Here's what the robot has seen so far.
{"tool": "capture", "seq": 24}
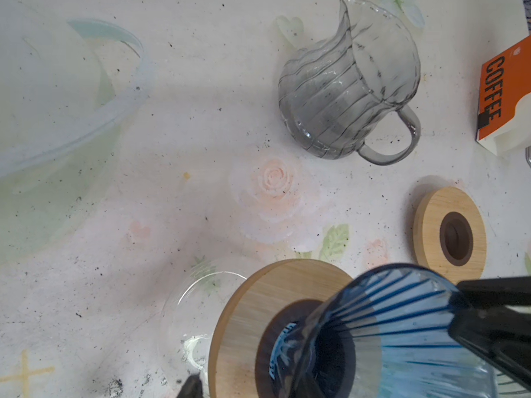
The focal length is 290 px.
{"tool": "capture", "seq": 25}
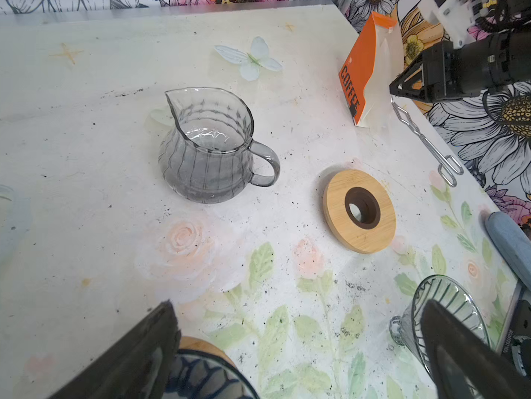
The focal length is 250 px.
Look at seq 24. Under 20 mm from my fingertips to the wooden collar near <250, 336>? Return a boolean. false
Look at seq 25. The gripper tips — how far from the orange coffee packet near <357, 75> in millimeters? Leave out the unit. 441
